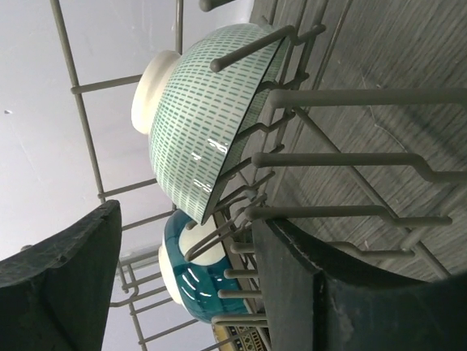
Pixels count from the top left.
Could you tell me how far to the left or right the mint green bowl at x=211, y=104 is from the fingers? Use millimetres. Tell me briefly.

Roughly 10 mm right.

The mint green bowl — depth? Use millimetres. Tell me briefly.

140 mm or so.

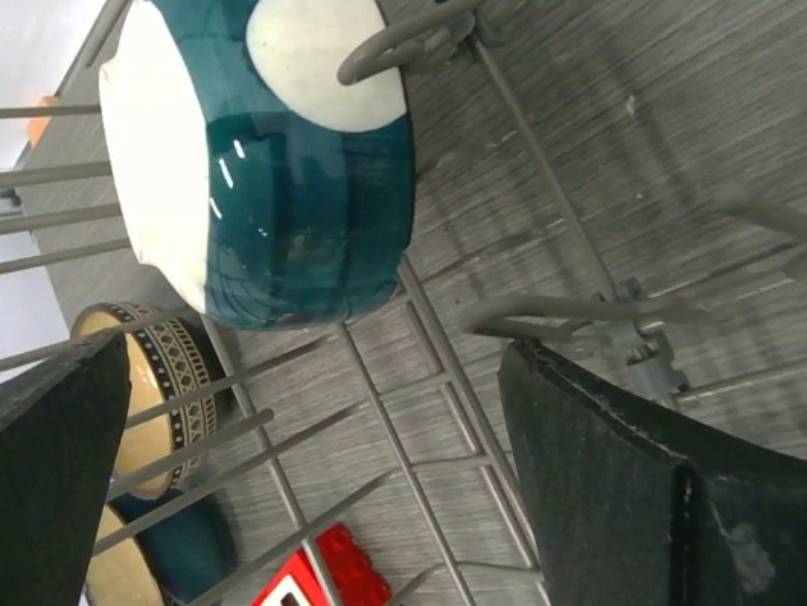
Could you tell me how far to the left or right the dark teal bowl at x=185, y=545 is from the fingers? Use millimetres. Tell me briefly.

Roughly 79 mm left.

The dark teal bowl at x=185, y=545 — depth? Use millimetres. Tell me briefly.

382 mm or so.

